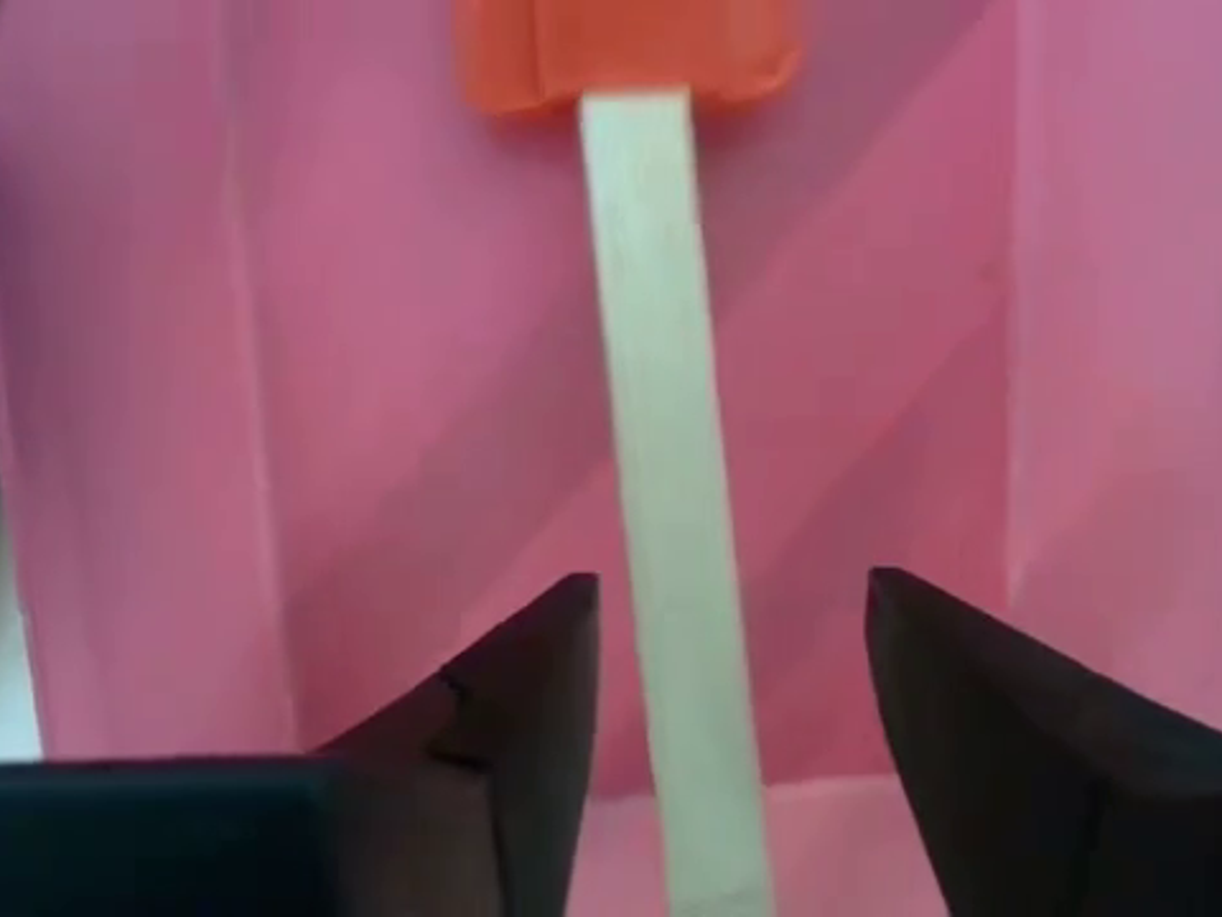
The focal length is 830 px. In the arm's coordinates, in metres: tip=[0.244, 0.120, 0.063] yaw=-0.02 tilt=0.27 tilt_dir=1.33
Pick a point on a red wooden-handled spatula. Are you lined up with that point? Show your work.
Red wooden-handled spatula: at (658, 459)
Spot straight below the gripper: (726, 575)
Offset right in the image ~ -0.010 m
Offset up in the image ~ 0.019 m
Image right, in the arm's axes = (cos(yaw), sin(yaw)) = (cos(-0.02), sin(-0.02)) = (1.000, -0.020)
Image up, in the arm's axes = (-sin(yaw), cos(yaw)) = (0.020, 1.000)
Move = offset right * image right + offset up * image up = -0.010 * (1.000, -0.020) + 0.019 * (0.020, 1.000) = (-0.010, 0.019) m
Target = tip + move = (0.244, 0.120) + (-0.010, 0.019) = (0.234, 0.139) m
Distance to move = sqrt((-0.010)**2 + 0.019**2) = 0.021 m
Lined up (within 0.02 m)? 0.021 >= 0.02, so no
